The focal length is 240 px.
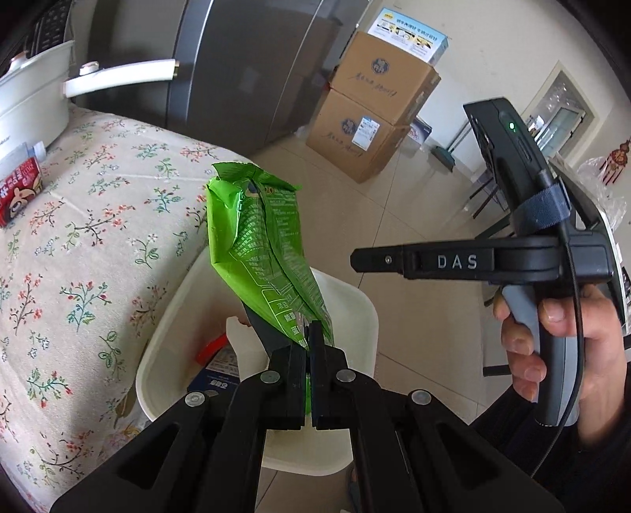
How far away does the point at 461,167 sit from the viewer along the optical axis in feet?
6.98

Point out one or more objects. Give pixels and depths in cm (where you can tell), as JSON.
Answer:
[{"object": "dark fridge", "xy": [236, 66], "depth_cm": 40.3}, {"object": "green snack bag", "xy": [264, 257], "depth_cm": 10.7}, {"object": "white bin", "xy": [355, 311], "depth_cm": 31.5}, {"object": "counter", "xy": [79, 245]}]

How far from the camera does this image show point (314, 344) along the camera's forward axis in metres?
0.10

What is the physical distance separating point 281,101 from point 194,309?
0.81 metres

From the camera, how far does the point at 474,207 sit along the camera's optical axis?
1642mm

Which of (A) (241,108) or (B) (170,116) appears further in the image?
(A) (241,108)

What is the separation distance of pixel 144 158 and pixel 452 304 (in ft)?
3.41

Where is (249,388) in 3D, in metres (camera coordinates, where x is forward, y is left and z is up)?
(0.073, 0.020, -0.041)

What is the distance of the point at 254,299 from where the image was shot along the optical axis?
0.10 meters

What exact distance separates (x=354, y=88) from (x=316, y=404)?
3.441ft

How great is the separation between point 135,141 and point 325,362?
14.66 inches

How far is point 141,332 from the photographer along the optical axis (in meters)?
0.17

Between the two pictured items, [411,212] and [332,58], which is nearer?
[332,58]

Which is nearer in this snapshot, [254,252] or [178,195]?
[254,252]

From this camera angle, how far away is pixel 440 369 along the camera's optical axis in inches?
25.72

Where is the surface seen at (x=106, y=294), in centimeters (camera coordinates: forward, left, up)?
(14.3, 16.2, -2.3)

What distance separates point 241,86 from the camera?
1.571 ft

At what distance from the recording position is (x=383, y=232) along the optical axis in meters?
0.92
